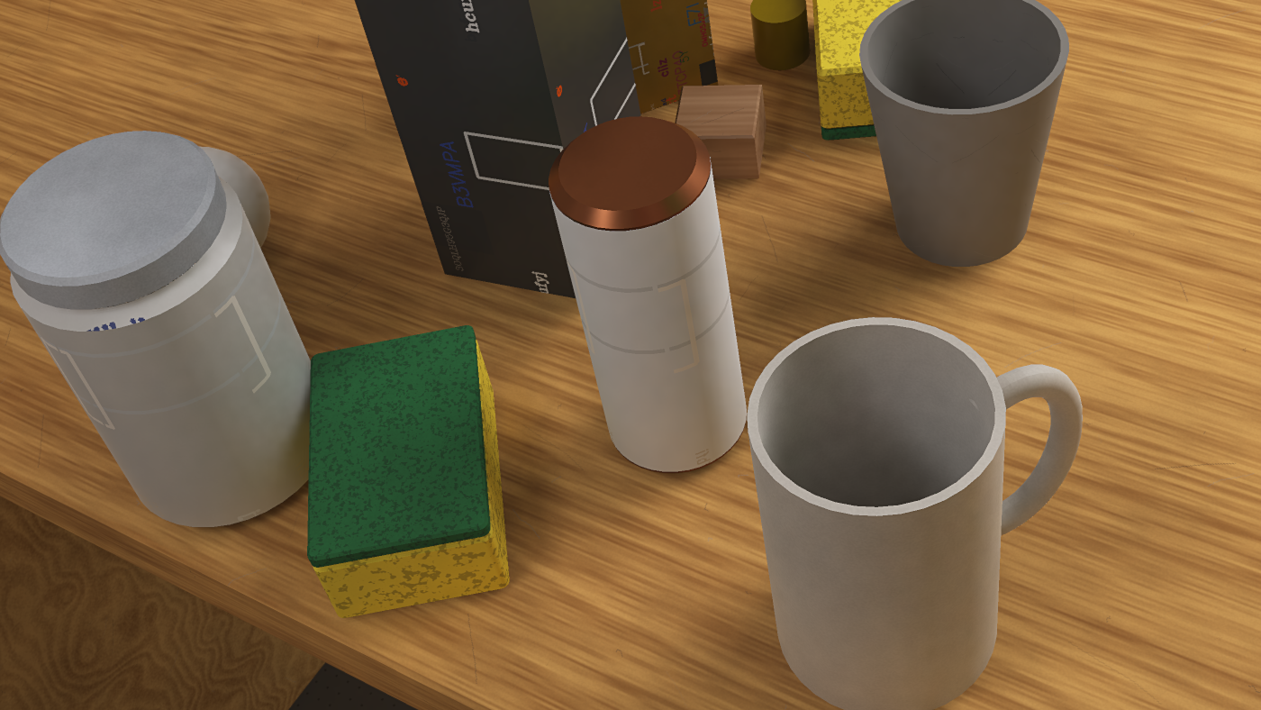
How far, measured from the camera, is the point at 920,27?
0.633 meters

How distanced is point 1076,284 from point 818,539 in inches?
9.03

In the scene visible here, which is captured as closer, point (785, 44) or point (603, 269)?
point (603, 269)

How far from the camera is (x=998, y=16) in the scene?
24.66 inches

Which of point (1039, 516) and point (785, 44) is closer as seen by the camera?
point (1039, 516)

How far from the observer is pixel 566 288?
66.7cm

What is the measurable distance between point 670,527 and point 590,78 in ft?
0.568

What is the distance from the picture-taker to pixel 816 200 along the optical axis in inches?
27.09

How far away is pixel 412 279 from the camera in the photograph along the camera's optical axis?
0.692m

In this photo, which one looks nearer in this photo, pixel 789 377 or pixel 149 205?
pixel 789 377

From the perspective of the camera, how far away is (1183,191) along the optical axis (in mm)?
660

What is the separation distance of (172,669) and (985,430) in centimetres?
101.9

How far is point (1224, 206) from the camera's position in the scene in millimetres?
651

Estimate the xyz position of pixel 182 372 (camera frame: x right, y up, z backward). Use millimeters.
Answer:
(-153, -6, -549)

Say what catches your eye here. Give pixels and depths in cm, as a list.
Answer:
- cap (780, 32): 73.3 cm
- mug (888, 444): 52.9 cm

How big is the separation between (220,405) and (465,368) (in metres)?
0.090

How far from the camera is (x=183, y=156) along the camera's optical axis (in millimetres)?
550

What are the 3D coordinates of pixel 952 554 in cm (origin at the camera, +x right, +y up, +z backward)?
(9.2, -5.7, -46.3)
